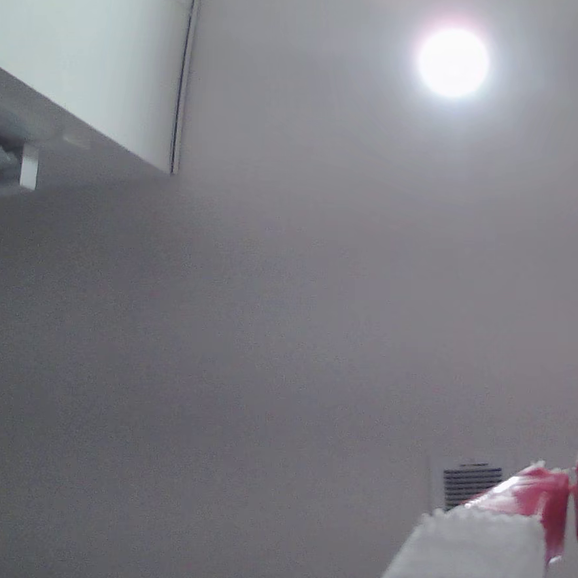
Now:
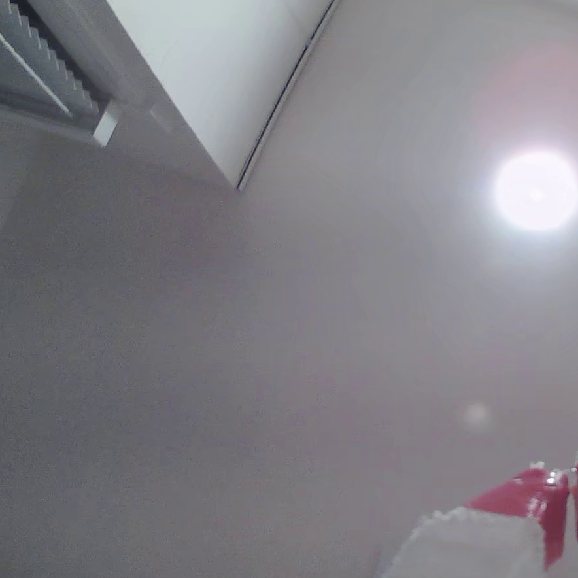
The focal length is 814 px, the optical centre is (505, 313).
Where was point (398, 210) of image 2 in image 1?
[330, 131]
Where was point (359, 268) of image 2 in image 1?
[312, 199]
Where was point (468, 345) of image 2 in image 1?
[443, 232]
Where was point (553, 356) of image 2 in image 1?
[528, 213]
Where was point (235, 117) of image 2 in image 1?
[145, 108]
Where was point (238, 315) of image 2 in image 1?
[216, 289]
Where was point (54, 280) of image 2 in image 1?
[35, 332]
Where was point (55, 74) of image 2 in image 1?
out of view
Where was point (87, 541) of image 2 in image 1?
[155, 567]
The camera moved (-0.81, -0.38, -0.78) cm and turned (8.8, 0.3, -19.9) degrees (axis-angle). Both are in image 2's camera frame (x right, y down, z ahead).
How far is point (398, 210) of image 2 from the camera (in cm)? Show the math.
Match in image 1: (330, 131)
Lens distortion: too large to triangulate
Estimated depth ≈ 36.8 cm
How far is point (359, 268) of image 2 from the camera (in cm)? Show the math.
Match in image 1: (312, 199)
Lens distortion: too large to triangulate
Estimated depth ≈ 36.0 cm
